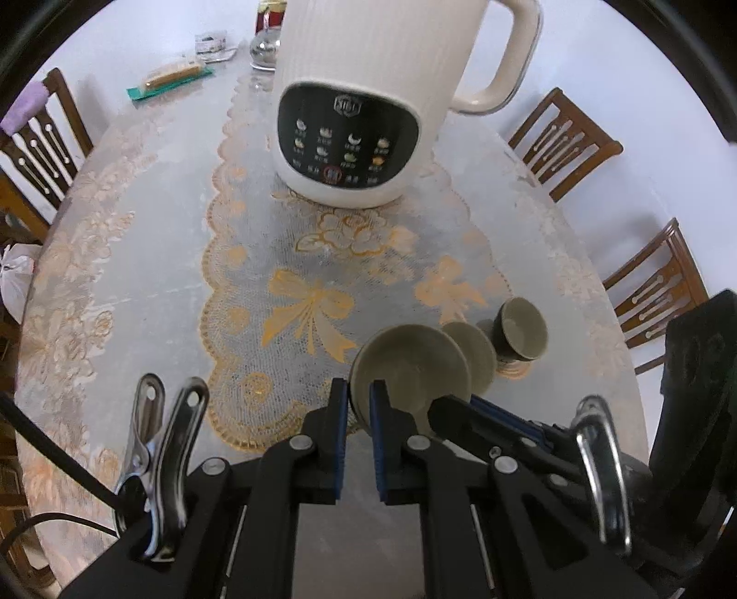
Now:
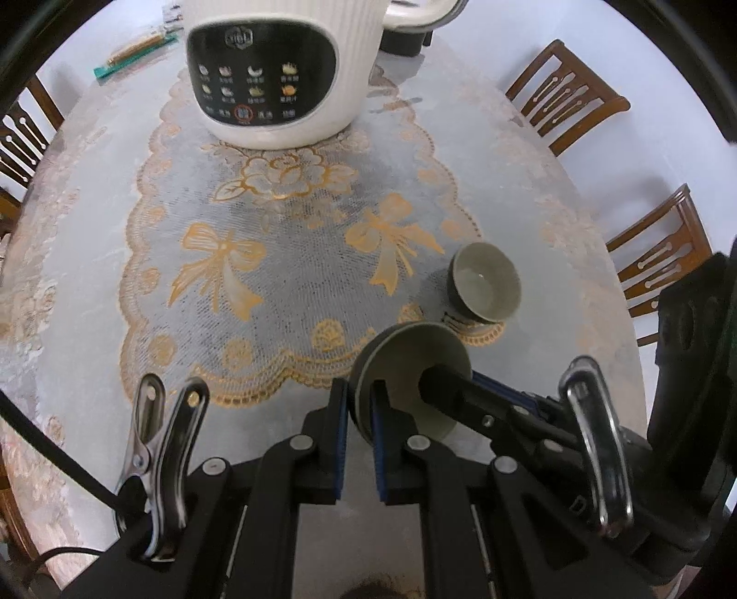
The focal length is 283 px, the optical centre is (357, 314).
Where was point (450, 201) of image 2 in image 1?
[487, 261]
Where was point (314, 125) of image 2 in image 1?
[386, 191]
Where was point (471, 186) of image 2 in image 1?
[501, 247]
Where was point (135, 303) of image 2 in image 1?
[222, 341]
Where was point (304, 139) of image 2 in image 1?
[373, 202]
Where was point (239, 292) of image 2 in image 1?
[333, 337]
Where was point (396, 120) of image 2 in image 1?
[438, 186]
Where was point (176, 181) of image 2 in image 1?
[252, 226]
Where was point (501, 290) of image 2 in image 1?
[531, 334]
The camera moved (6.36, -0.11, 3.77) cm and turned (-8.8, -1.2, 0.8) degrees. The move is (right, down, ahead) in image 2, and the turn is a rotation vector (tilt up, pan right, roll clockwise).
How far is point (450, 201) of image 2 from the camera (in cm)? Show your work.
Match in image 1: (487, 261)
Lens distortion: too large to triangulate
Estimated depth ≈ 23.0 cm
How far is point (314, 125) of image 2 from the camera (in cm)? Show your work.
Match in image 1: (386, 191)
Lens distortion: too large to triangulate
Estimated depth ≈ 18.4 cm
